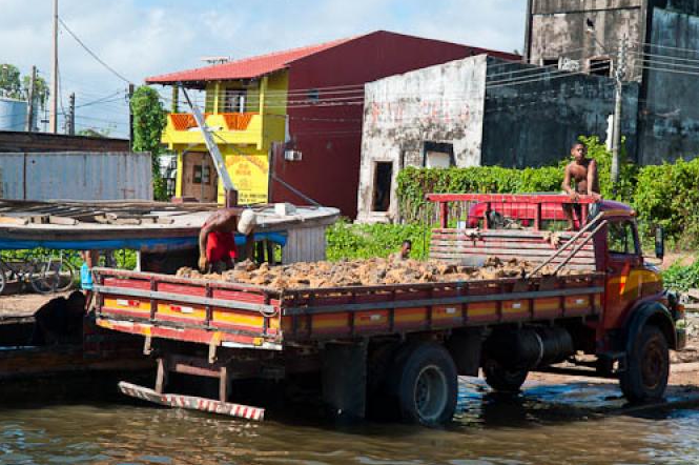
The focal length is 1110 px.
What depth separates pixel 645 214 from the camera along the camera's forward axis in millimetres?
27669

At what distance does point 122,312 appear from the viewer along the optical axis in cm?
1116

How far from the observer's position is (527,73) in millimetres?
34973

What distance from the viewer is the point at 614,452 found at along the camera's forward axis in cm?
1080

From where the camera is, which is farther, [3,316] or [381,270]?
[3,316]

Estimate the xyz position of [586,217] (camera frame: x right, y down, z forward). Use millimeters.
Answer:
(2811, -181, 13139)

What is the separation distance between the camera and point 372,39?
138 feet

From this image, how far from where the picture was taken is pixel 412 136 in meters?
36.9

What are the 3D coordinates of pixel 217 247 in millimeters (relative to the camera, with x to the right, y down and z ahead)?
(-1463, 168, 12287)

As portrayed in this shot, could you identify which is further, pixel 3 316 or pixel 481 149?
pixel 481 149

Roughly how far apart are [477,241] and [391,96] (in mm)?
24415

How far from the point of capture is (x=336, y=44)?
4157cm

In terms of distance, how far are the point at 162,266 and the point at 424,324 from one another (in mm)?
4079

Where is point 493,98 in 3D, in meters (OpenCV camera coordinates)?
(4.47, -4.16, 34.31)

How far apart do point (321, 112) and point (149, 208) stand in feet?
81.8

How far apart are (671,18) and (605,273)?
27599 millimetres

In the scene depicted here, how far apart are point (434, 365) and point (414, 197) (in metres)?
23.6

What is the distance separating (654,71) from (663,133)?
2.23 metres

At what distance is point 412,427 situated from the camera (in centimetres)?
1102

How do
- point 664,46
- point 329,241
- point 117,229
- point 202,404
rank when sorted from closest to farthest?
point 202,404, point 117,229, point 329,241, point 664,46

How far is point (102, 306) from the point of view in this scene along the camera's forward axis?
37.4 feet

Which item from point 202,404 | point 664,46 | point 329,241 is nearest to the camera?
point 202,404

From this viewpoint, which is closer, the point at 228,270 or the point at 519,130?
the point at 228,270
